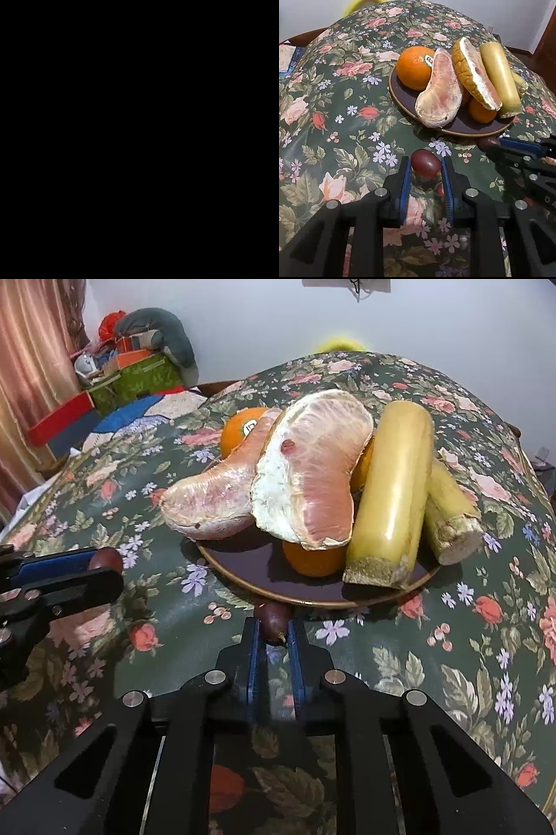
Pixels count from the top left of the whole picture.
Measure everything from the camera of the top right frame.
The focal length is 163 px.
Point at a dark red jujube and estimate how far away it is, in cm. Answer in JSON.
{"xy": [425, 164], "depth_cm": 11.4}
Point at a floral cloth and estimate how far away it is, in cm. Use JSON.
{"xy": [321, 121], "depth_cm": 15.7}
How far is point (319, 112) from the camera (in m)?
0.16
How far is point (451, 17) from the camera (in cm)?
49.8
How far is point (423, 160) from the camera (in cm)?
11.6
